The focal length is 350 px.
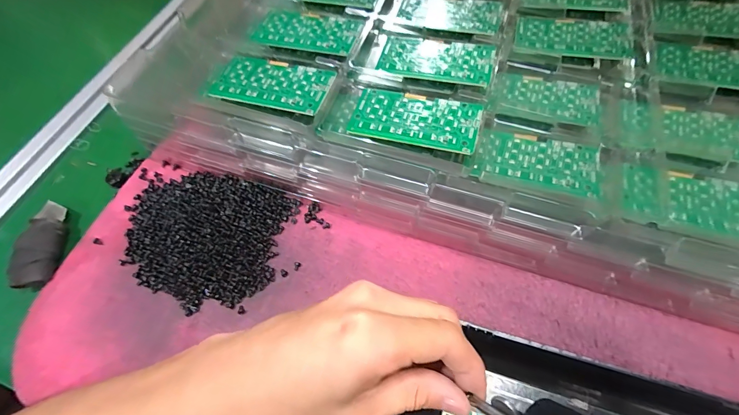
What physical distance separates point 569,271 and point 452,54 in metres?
0.201

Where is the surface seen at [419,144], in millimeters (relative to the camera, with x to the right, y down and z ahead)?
(36, -46, 256)

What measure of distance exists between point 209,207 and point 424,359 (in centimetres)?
21.1

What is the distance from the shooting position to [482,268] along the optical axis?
0.915ft

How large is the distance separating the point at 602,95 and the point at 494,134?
104 millimetres

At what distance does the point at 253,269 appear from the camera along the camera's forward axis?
0.276m

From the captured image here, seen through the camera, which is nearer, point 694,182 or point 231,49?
point 694,182

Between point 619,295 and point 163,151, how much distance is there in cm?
41.1

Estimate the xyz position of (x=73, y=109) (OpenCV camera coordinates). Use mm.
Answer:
(-312, -103, 370)

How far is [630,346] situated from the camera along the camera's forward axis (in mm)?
253

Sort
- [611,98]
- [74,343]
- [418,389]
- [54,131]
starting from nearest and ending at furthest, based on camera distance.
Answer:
1. [418,389]
2. [74,343]
3. [611,98]
4. [54,131]

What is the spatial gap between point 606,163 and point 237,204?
0.290 m

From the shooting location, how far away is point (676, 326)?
0.259 meters

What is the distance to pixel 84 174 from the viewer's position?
327 millimetres

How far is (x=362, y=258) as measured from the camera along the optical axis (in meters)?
0.283

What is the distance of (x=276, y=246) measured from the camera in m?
0.289

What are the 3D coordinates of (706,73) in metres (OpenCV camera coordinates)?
(0.281, -0.112, 0.294)

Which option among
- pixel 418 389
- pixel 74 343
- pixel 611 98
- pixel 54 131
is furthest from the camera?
pixel 54 131

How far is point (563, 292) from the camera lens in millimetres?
272

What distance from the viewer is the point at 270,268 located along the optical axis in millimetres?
279

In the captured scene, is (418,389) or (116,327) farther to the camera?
(116,327)

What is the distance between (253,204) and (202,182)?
0.169 ft

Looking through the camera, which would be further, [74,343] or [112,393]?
[74,343]
